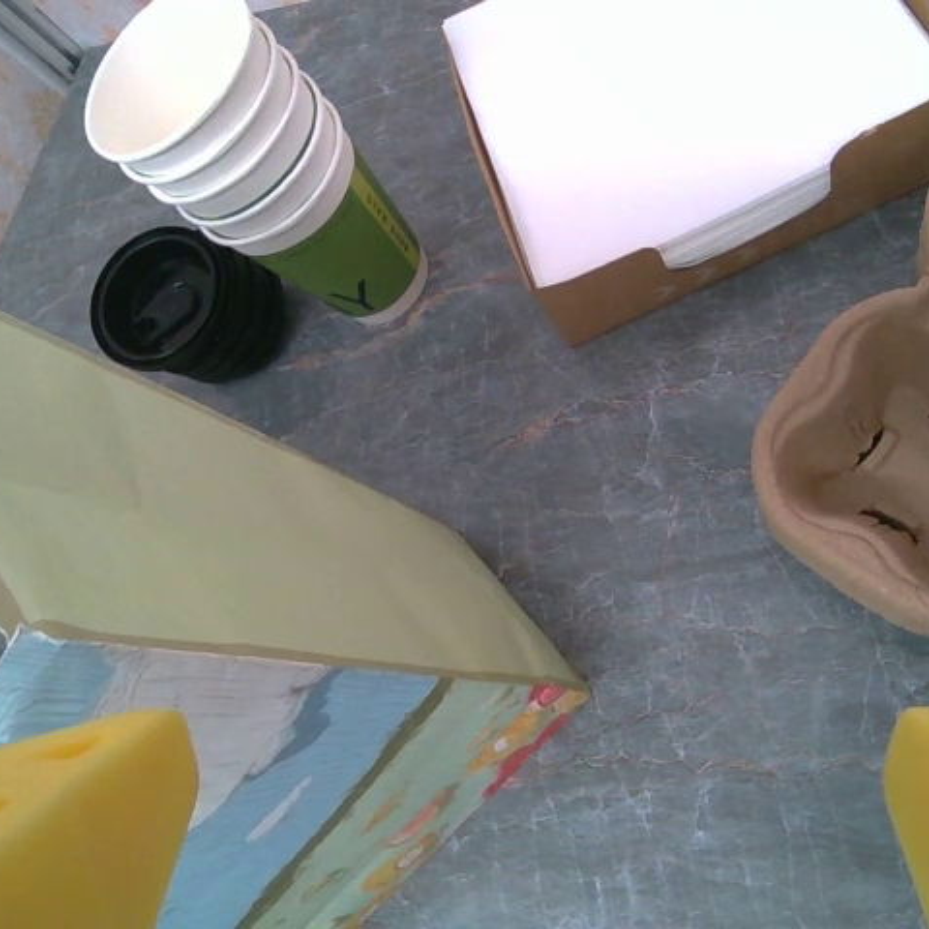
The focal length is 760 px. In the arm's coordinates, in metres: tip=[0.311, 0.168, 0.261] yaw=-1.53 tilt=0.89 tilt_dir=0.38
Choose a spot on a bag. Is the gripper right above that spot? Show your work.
Bag: at (200, 542)
Going straight down, the gripper lands at: (771, 749)
Error right in the picture: about -0.090 m
Error up in the picture: about 0.042 m
Picture right, in the arm's axes = (cos(yaw), sin(yaw)) = (cos(-1.53), sin(-1.53)) = (0.041, -0.999)
Picture up, in the arm's axes = (-sin(yaw), cos(yaw)) = (0.999, 0.041)
Move = error right * picture right + error up * picture up = -0.090 * (0.041, -0.999) + 0.042 * (0.999, 0.041) = (0.038, 0.092) m
Goal = tip + move = (0.311, 0.168) + (0.038, 0.092) = (0.349, 0.260) m
Distance to move = sqrt(0.038^2 + 0.092^2) = 0.100 m
Lined up (within 0.02 m)? 0.100 >= 0.02, so no
